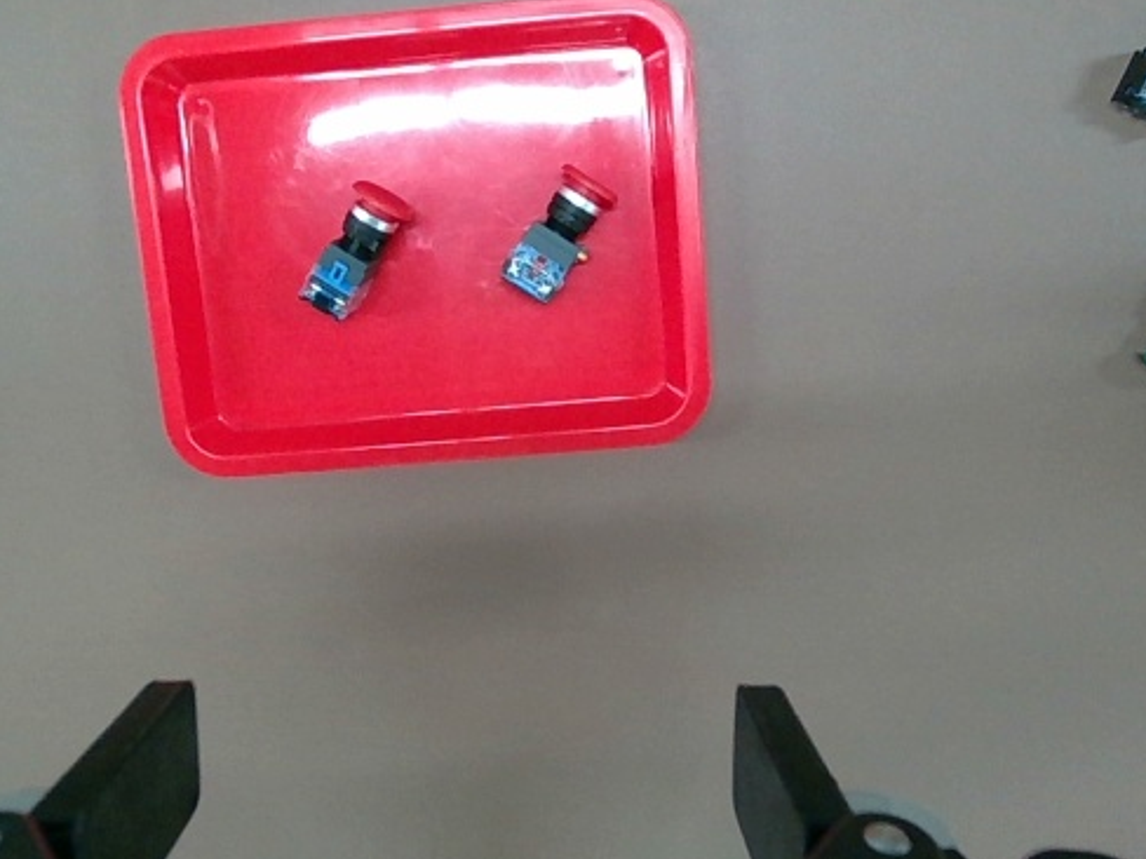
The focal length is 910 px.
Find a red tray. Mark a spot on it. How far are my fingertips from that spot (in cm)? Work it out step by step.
Where the fingertips would meet: at (469, 703), depth ≈ 16.4 cm
Red tray: at (463, 104), depth ≈ 54.7 cm
Forward = object depth − fingertip depth = 54.7 − 16.4 = 38.3 cm
Right of the fingertips ≈ -2.7 cm
Down from the fingertips ≈ -21.6 cm
Straight-line distance = √(forward² + right² + down²) = √(38.3² + (-2.7)² + (-21.6)²) = 44.1 cm
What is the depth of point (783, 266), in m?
0.56
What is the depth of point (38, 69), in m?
0.55
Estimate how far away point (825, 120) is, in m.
0.55
